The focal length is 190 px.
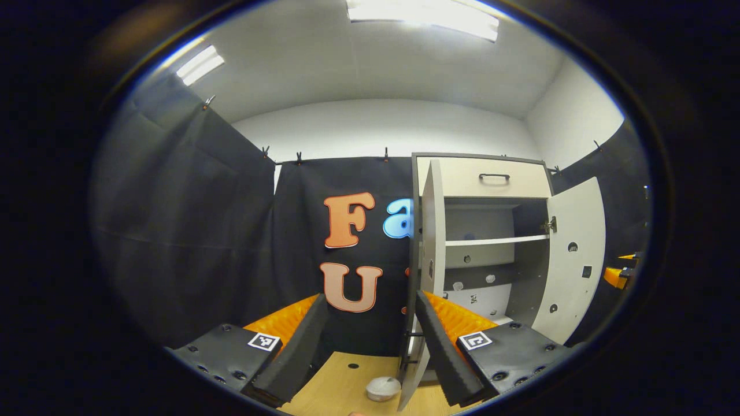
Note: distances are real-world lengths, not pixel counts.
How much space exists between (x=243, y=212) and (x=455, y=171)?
2.915ft

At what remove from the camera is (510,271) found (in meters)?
0.621

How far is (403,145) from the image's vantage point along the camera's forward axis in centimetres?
163.5

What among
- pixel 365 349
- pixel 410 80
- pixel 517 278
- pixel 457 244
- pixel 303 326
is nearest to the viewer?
pixel 303 326

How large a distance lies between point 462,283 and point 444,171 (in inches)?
21.03

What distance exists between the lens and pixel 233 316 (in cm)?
50.1

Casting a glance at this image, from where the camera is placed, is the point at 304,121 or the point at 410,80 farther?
the point at 304,121

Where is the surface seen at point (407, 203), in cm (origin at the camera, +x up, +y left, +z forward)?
(4.4, -20.5, 94.7)

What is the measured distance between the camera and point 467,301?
0.633 meters

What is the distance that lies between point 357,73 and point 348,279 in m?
2.200

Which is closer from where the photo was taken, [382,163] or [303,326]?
[303,326]

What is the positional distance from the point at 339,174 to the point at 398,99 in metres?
1.602

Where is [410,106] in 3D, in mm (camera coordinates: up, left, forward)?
(1338, -469, 1740)

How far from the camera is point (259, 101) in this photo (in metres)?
1.805

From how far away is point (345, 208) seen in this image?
98.7 cm

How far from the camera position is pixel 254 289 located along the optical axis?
68.5 centimetres

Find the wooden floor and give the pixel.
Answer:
[341, 383]

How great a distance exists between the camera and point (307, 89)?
1.716 meters
